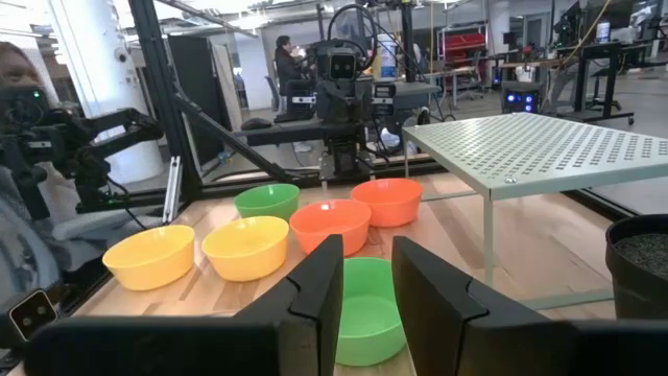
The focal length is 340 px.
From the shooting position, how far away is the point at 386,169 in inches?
30.31

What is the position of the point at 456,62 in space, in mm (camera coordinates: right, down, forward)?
(1440, -1564, 4070)

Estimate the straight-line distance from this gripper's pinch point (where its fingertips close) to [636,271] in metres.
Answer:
0.23

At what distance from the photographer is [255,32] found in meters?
3.71

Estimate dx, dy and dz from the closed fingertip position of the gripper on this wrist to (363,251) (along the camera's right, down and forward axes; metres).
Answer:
(0.028, 0.065, 0.375)

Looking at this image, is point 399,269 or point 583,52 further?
point 583,52

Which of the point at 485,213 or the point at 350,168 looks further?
the point at 350,168

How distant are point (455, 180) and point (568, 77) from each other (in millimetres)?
3849

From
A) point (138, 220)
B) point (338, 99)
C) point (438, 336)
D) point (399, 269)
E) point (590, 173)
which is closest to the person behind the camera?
point (438, 336)

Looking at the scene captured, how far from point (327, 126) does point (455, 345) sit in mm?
685

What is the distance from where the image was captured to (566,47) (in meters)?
3.54

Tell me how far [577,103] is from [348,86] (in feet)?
13.39

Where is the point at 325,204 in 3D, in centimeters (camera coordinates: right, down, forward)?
(-1.8, 1.8, 52.6)

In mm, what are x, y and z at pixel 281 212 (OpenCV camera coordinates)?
(-94, 34, 579)

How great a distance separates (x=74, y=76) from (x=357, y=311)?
155.27 inches

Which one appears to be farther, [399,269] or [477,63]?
[477,63]

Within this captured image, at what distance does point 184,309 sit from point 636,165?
48.7cm

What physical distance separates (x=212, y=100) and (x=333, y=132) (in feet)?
9.57

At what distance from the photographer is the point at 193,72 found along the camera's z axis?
3.12m

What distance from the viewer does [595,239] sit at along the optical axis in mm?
435

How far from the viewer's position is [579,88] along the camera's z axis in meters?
3.57

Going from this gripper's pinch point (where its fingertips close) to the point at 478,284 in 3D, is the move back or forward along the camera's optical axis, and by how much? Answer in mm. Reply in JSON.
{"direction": "back", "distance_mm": 37}

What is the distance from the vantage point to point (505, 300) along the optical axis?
6.6 cm

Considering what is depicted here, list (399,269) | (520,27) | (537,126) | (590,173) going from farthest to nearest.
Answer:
(520,27) > (537,126) > (590,173) > (399,269)

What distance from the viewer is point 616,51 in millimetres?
3239

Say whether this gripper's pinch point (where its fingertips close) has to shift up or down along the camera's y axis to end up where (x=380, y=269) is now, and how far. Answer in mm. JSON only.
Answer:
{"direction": "down", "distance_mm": 65}

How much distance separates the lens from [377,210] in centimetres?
53.3
